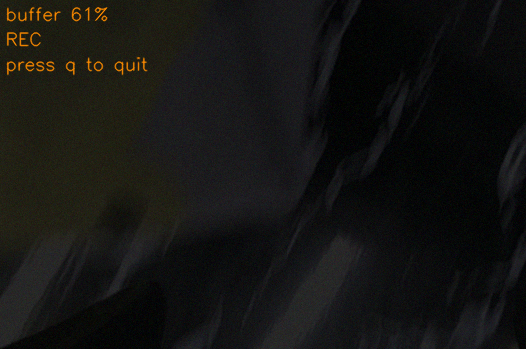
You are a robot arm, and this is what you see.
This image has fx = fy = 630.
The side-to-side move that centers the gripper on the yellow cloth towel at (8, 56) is 0.100 m to the left.
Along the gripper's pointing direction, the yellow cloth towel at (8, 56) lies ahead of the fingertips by 0.075 m.
